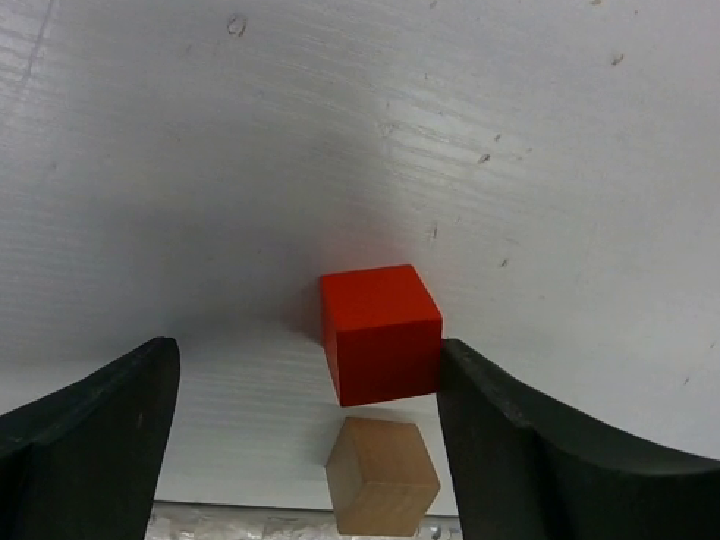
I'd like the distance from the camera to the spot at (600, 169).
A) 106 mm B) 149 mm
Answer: B
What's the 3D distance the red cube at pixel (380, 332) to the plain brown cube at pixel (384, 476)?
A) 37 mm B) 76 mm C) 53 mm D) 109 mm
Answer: C
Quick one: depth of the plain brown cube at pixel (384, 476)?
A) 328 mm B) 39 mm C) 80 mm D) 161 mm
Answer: D
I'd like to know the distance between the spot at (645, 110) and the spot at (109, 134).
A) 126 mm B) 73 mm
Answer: A
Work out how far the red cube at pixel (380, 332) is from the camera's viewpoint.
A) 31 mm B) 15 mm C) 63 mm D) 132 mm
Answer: D
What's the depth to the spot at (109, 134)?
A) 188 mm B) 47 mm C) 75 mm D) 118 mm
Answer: D
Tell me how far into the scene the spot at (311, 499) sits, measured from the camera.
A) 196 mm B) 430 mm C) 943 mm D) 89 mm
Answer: A
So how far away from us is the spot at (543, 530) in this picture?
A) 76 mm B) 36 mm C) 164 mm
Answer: A
